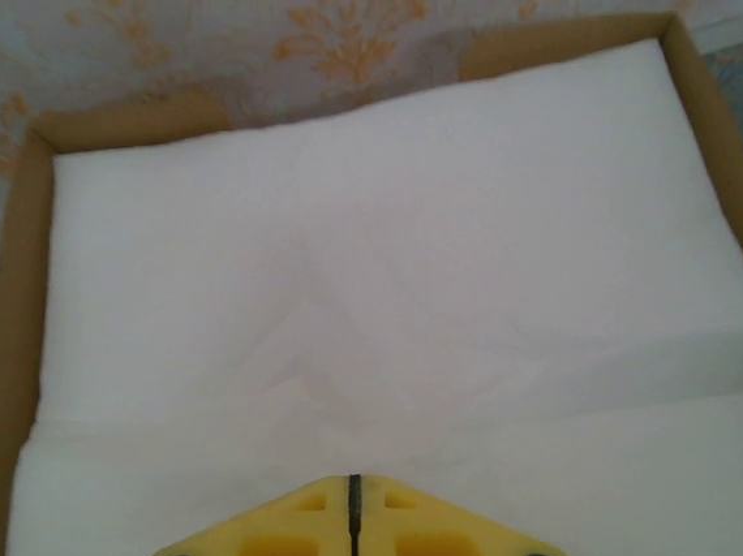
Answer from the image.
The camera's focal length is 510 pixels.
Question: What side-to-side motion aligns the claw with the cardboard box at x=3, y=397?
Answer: 100 mm left.

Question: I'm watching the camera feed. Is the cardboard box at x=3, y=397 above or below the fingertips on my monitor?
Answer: Above.

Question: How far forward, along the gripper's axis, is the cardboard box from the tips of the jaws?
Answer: 48 mm.

